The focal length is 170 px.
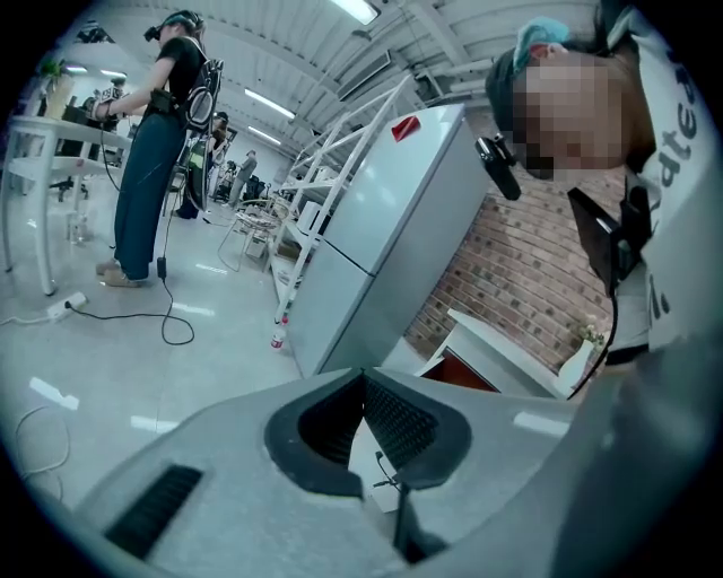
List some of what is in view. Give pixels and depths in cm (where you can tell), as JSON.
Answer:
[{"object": "standing person", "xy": [159, 136]}, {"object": "grey fridge", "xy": [385, 227], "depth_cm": 62.1}]

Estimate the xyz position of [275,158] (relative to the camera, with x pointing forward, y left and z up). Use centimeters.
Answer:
(386.9, 243.8, 355.0)

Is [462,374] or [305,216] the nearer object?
[462,374]

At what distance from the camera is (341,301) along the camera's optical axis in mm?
715

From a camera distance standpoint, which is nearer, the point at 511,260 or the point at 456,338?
the point at 456,338

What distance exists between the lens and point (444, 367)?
428 millimetres

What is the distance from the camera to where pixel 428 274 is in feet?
2.84

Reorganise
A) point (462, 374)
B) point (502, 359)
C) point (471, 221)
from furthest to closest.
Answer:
point (471, 221) → point (462, 374) → point (502, 359)

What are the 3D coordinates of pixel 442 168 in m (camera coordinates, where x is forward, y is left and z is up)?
(0.564, -0.322, 0.458)

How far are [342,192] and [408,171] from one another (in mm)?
529

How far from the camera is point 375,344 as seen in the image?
3.023ft

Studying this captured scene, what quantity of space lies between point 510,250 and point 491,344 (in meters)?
0.77

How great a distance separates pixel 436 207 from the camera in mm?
648

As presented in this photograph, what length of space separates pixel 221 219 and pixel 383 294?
3.46 m

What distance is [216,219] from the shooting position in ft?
7.80

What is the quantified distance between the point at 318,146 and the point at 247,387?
3.24 metres

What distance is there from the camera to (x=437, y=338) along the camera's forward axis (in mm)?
952

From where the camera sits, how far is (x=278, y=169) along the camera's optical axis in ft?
13.40
